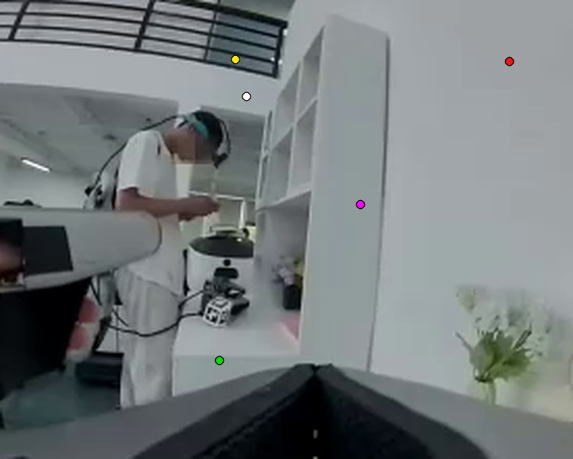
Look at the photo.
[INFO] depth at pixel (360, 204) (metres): 0.95
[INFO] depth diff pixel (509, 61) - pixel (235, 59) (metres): -2.67
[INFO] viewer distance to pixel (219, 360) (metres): 0.85
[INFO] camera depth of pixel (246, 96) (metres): 2.98
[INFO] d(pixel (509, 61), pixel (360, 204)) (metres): 0.57
